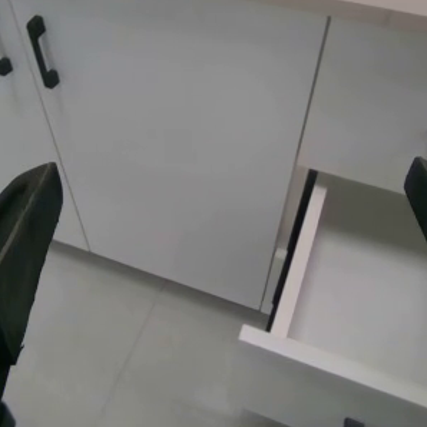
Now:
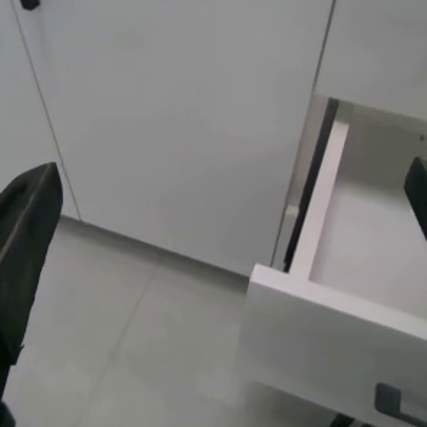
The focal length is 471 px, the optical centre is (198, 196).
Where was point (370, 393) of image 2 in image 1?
[340, 425]
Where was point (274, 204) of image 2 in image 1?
[264, 246]
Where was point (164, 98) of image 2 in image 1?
[167, 160]
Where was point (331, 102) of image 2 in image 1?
[311, 172]
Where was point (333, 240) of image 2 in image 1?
[314, 283]
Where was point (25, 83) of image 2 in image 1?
[43, 140]
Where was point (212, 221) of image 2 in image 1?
[209, 257]
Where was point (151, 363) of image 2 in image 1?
[154, 381]
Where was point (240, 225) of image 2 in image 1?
[234, 262]
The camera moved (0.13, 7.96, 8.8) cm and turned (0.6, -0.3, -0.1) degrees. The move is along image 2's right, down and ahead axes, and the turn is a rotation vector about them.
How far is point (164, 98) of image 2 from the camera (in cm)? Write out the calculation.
Match in image 1: (167, 160)
Lens distortion: small
Without the rotation = (167, 160) rotated by (-0.6, 0.3, 0.1) degrees = (170, 165)
Shift in y = 165 - 98 = 67 px
Pixels from centre = 165 - 196 = -31 px
Depth = (focal length * move down - pixels from centre * move ahead) / shift = (471 * 7.96 - (-31) * 8.8) / 67 = (3749.16 - (-272.8)) / 67 = 4021.96 / 67 = 60.0 cm
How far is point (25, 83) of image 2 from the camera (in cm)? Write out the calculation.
Match in image 1: (43, 140)
Lens distortion: small
Without the rotation = (43, 140) rotated by (-0.6, 0.3, 0.1) degrees = (46, 145)
Shift in y = 145 - 83 = 62 px
Pixels from centre = 145 - 196 = -51 px
Depth = (focal length * move down - pixels from centre * move ahead) / shift = (471 * 7.96 - (-51) * 8.8) / 62 = (3749.16 - (-448.8)) / 62 = 4197.96 / 62 = 67.7 cm
